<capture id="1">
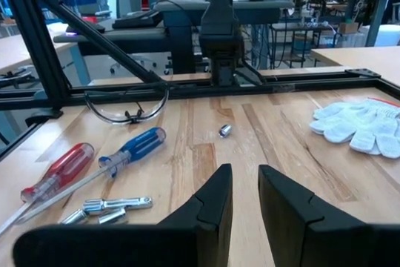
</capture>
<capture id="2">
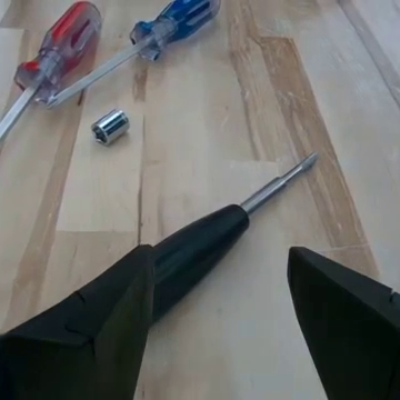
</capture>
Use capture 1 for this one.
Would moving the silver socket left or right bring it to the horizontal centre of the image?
Right.
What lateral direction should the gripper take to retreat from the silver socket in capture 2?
Right.
